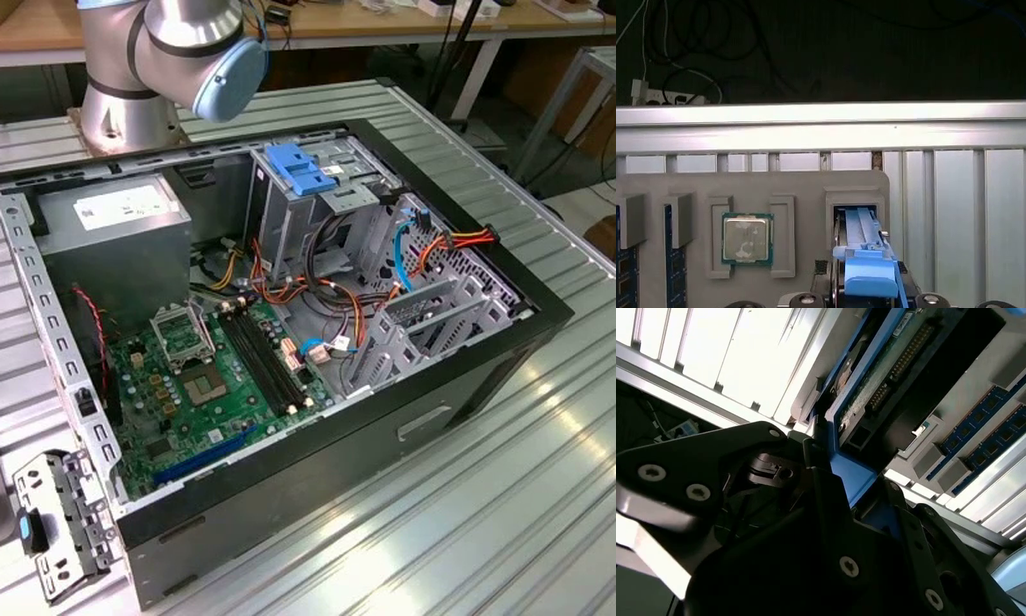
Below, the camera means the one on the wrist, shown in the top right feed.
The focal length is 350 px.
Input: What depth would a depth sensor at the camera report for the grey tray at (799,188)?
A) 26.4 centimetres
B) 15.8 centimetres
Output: A)
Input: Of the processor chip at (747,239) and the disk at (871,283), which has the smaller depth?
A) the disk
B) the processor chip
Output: A)
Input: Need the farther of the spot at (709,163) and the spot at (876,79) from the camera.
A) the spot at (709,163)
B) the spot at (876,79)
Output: B)
